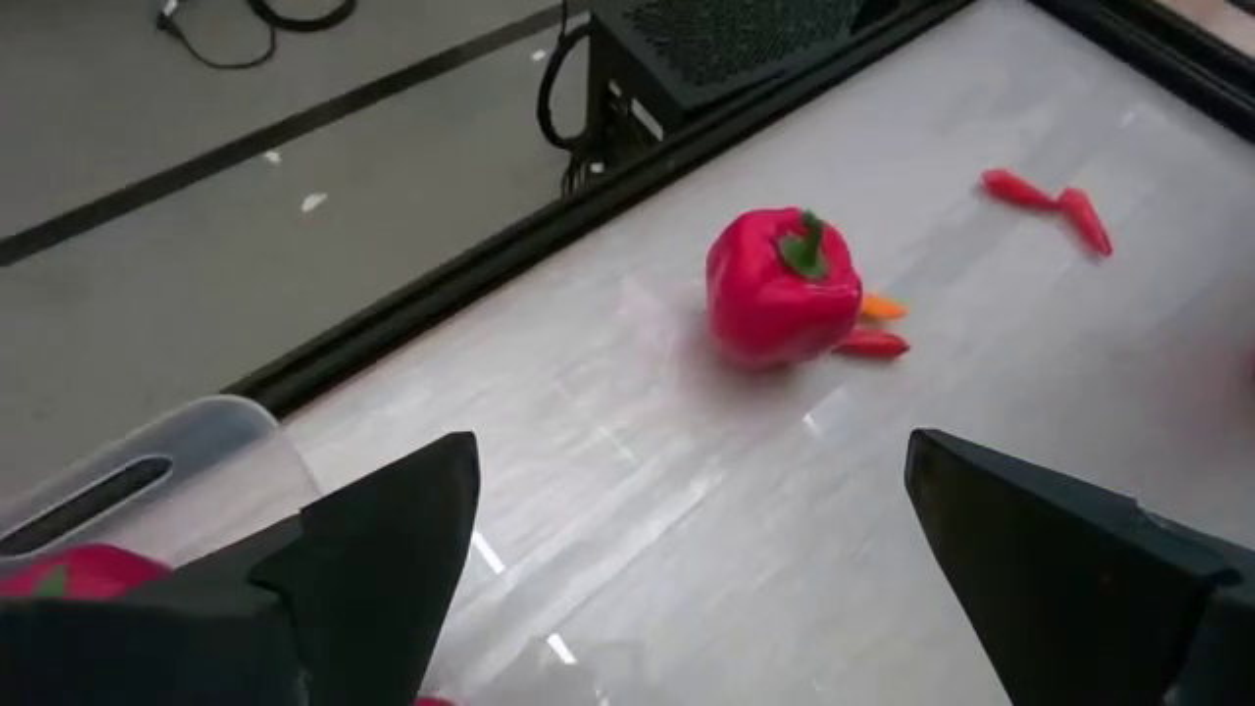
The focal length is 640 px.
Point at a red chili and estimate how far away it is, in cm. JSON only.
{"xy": [1073, 199], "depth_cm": 43.3}
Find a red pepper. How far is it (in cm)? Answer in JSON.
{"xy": [781, 277], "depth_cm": 29.2}
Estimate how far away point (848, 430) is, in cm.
34.2
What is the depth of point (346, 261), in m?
1.313
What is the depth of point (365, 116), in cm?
151.8
